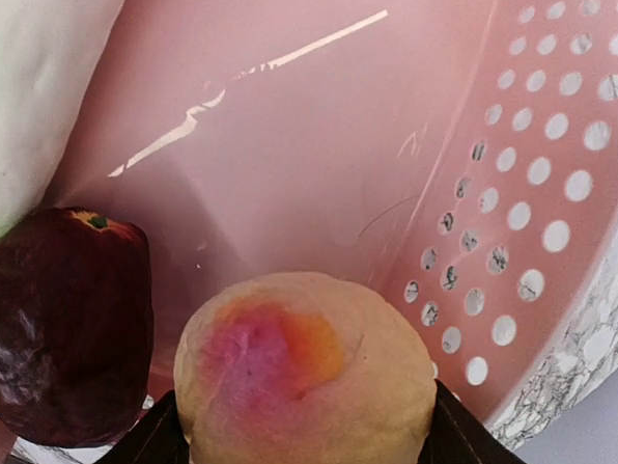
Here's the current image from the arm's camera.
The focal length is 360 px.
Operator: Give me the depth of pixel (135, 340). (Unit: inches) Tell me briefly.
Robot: About 3.8 inches from the camera.
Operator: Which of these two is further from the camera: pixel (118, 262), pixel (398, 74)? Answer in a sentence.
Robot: Pixel (398, 74) is further away.
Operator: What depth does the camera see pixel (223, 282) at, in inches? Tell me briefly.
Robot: 5.6 inches from the camera.
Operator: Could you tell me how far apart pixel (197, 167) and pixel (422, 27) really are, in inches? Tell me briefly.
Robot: Around 4.0 inches, point to point.
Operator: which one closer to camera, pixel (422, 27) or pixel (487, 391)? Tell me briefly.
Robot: Looks like pixel (487, 391).
